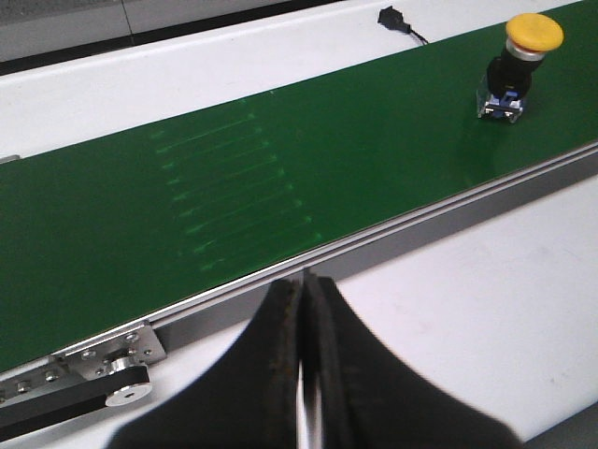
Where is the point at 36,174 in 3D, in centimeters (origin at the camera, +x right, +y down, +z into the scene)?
(-18.3, -2.0, 32.2)

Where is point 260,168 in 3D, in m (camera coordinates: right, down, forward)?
(-0.029, -0.025, 0.332)

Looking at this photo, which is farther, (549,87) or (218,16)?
(218,16)

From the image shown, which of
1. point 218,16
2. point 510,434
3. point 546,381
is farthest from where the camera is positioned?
point 218,16

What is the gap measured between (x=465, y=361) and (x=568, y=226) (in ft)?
0.53

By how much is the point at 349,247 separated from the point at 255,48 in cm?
29.4

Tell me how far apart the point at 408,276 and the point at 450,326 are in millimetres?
48

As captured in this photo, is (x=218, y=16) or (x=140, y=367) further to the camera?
(x=218, y=16)

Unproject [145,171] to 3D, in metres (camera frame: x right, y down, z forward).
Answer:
(-0.110, -0.023, 0.328)

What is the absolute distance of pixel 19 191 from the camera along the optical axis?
31.4cm

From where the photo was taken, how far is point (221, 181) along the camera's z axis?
0.33m

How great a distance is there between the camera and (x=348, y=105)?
37.1 cm

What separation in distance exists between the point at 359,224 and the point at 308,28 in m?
0.31

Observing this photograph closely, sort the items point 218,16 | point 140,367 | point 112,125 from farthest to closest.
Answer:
point 218,16, point 112,125, point 140,367

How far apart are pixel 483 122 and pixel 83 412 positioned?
1.128ft

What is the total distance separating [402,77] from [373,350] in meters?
0.34

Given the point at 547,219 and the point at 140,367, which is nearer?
the point at 140,367

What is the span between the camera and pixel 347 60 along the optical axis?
50.6 cm

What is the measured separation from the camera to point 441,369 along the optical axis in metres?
0.33

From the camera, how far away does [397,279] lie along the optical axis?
1.196 feet

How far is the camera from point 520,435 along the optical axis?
0.30 metres

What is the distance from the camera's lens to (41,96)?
0.46 metres

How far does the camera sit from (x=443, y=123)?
363mm
